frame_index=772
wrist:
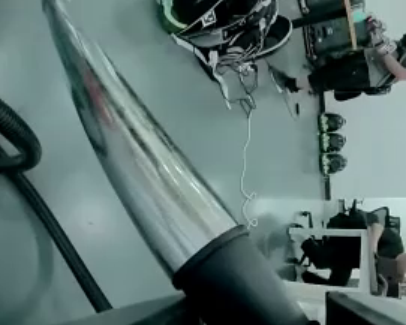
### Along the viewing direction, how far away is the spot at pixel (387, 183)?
Around 3.00 meters

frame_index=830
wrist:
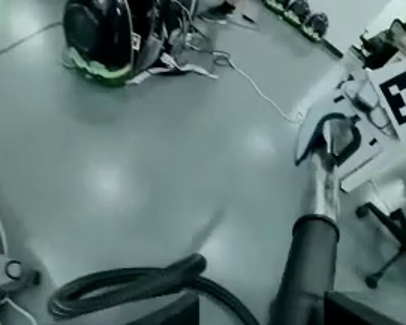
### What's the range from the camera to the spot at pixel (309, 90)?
Around 1.78 meters

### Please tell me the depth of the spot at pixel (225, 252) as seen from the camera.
Around 0.71 meters

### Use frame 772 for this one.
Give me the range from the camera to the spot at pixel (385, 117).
Around 2.99 meters

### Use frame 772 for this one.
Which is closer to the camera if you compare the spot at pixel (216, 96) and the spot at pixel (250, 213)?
The spot at pixel (216, 96)

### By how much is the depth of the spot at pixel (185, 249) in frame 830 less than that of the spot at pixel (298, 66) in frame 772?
2.12 meters

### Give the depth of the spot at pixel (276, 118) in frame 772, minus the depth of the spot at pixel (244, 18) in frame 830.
-0.34 meters

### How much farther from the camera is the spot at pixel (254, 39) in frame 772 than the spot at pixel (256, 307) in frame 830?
0.43 meters

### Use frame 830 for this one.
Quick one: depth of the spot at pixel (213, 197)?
Around 0.83 meters

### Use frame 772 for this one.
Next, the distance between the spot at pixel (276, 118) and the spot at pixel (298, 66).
Around 1.38 meters

